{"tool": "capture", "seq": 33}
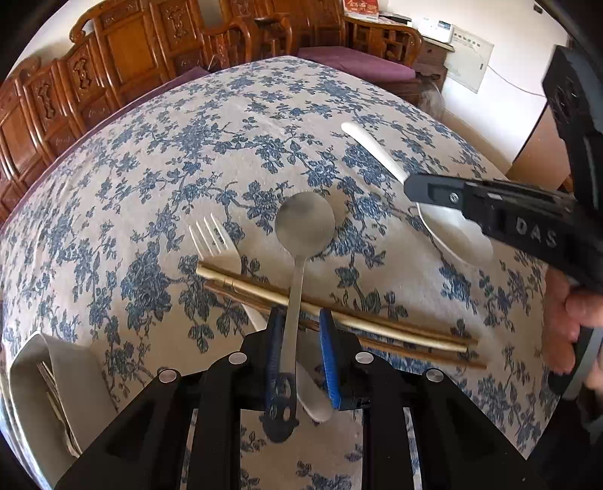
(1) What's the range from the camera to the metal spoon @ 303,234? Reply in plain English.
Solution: Approximately 164 millimeters.
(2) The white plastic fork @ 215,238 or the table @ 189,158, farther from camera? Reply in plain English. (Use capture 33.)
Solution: The table sits farther back.
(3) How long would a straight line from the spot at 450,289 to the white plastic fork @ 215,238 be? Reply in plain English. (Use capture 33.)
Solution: Around 183 millimeters, point to point.
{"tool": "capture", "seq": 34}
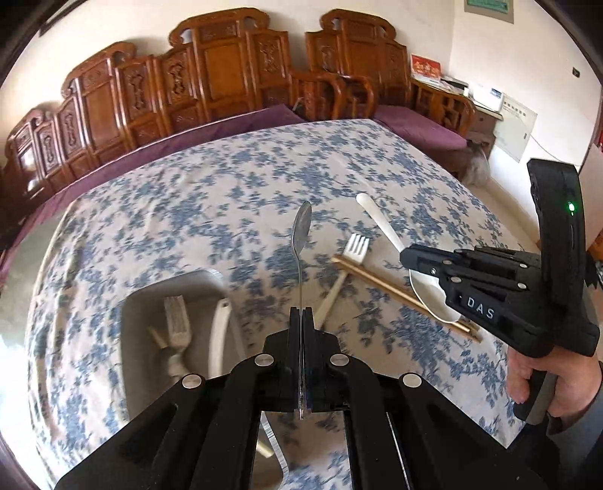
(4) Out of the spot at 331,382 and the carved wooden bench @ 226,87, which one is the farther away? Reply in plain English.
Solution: The carved wooden bench @ 226,87 is further away.
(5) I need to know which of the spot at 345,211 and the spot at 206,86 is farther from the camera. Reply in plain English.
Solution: I'd go with the spot at 206,86.
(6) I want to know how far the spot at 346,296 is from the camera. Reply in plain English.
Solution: The camera is 255 millimeters from the spot at 346,296.
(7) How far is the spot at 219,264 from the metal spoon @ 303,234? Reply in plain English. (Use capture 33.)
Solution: Around 64 millimeters, point to point.
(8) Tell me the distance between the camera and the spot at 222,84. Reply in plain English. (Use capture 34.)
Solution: Approximately 882 millimeters.
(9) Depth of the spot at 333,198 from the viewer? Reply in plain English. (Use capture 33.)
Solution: Somewhere near 186 millimeters.
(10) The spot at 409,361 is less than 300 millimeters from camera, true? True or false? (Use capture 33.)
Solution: true
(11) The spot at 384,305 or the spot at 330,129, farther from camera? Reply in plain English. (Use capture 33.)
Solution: It's the spot at 330,129.
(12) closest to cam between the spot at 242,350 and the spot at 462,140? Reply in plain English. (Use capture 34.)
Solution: That would be the spot at 242,350.
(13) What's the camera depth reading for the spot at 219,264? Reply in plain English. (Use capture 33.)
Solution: Roughly 156 millimeters from the viewpoint.
